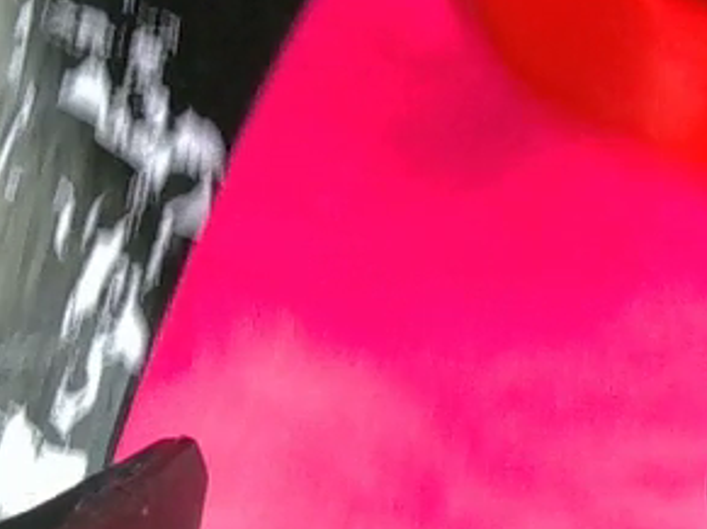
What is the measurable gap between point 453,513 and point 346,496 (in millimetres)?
24

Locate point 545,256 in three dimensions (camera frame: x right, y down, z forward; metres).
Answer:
(0.036, -0.002, 0.176)

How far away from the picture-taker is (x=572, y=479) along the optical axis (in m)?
0.201

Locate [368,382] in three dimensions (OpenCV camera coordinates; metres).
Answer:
(0.003, 0.023, 0.183)

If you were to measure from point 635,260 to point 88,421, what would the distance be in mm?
107

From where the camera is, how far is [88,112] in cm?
15.5

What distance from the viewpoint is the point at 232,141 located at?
16.0 cm

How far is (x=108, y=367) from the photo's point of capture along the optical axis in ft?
0.574

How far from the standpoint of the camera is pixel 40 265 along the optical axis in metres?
0.165

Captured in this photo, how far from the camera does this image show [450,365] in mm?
184

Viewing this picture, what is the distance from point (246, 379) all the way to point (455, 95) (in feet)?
0.213

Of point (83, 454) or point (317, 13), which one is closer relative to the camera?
point (317, 13)

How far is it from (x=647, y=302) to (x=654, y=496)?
2.05 inches

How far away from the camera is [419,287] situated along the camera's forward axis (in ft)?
0.578

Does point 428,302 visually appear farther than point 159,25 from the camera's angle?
Yes

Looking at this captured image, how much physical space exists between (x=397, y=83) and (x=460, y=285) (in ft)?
0.131

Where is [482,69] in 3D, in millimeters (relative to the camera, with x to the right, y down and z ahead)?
(22, -32, 160)

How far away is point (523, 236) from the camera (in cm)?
17.4

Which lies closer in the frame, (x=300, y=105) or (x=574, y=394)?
(x=300, y=105)

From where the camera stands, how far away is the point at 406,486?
0.196 meters

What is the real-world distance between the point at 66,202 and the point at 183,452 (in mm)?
46
